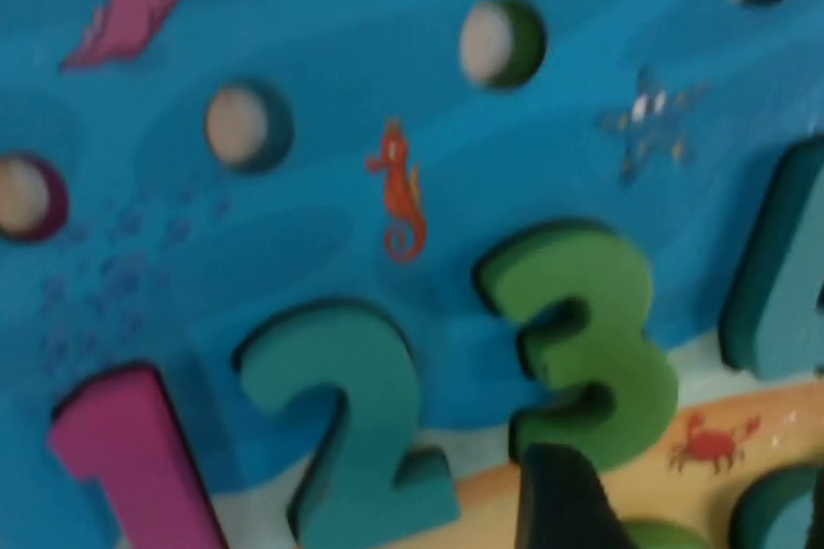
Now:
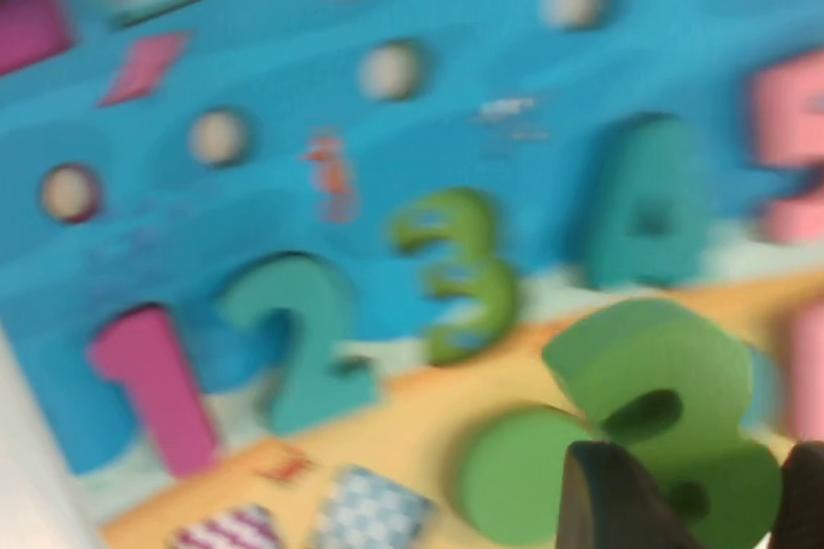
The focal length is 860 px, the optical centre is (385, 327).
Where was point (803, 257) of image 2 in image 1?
out of view
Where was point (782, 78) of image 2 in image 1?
out of view
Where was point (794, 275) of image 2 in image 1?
out of view
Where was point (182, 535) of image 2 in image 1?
out of view
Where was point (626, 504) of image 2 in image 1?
on the gripper
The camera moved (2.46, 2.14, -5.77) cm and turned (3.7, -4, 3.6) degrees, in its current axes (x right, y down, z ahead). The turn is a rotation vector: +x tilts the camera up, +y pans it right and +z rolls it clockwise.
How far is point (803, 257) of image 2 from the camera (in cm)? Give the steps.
In image 1: out of view, so can't triangulate
Depth by eye ≈ 21.0 cm
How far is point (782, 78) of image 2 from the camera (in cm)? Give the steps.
In image 1: out of view, so can't triangulate
Depth by eye ≈ 19.8 cm
